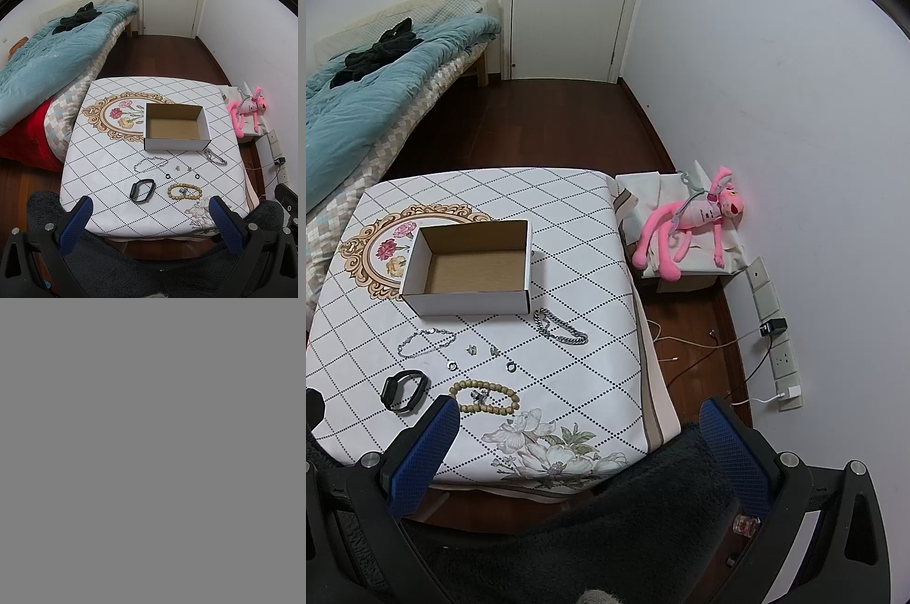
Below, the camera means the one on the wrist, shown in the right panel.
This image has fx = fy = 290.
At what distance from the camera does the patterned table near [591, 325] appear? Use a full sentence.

The patterned table near [591, 325] sits 16.4 inches from the camera.

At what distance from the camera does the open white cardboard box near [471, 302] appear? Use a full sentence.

The open white cardboard box near [471, 302] sits 13.9 inches from the camera.

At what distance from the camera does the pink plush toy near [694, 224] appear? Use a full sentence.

The pink plush toy near [694, 224] sits 34.6 inches from the camera.

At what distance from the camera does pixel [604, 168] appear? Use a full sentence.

Pixel [604, 168] sits 50.5 inches from the camera.

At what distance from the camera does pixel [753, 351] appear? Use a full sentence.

Pixel [753, 351] sits 31.7 inches from the camera.

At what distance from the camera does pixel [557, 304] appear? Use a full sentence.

Pixel [557, 304] sits 16.7 inches from the camera.

